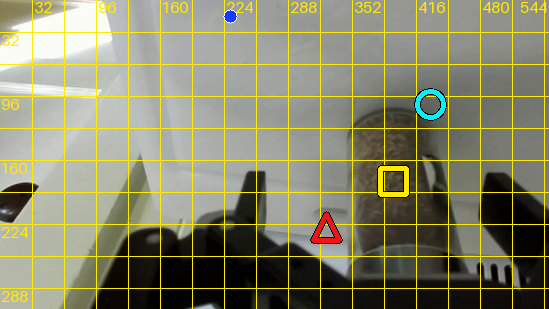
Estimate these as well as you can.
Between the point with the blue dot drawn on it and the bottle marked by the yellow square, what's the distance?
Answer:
A straight line from the point with the blue dot drawn on it to the bottle marked by the yellow square would be 9.5 centimetres long.
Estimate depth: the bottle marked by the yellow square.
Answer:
The scene depth at the bottle marked by the yellow square is 15.8 centimetres.
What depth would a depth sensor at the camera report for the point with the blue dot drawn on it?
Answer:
Seen from the camera, the point with the blue dot drawn on it lies at a depth of 16.8 centimetres.
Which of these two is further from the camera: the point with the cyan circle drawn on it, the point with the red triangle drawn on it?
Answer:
Comparing the point with the red triangle drawn on it and the point with the cyan circle drawn on it, the more distant object is the point with the red triangle drawn on it.
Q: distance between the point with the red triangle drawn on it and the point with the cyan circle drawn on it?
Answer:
The direct distance between the point with the red triangle drawn on it and the point with the cyan circle drawn on it works out to 11.8 centimetres.
